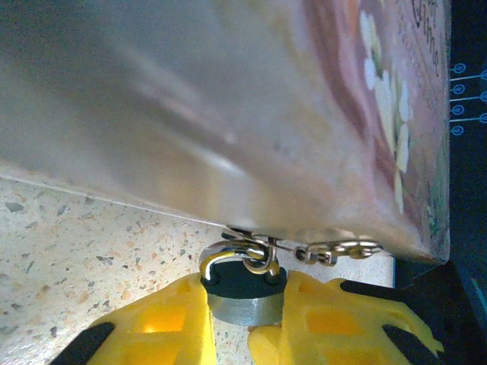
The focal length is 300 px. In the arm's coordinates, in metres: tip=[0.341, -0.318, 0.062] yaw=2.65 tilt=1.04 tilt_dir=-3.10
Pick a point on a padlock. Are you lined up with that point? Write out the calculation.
Padlock: pixel (244, 298)
Spot straight below the gripper: (148, 263)
Error right in the picture ≈ -0.011 m, after correcting for the viewing angle (in raw pixels, the point is right of the landing spot)
Error up in the picture ≈ 0.003 m
Picture right, in the arm's axes = (cos(yaw), sin(yaw)) = (cos(2.65), sin(2.65)) = (-0.882, 0.472)
Picture up, in the arm's axes = (-sin(yaw), cos(yaw)) = (-0.472, -0.882)
Move = error right × picture right + error up × picture up = -0.011 × (-0.882, 0.472) + 0.003 × (-0.472, -0.882) = (0.008, -0.008) m
Goal = tip + move = (0.341, -0.318) + (0.008, -0.008) = (0.349, -0.326) m
Distance to move = √(0.008² + (-0.008)²) = 0.011 m
Lined up (within 0.02 m)? 0.011 < 0.02, so yes
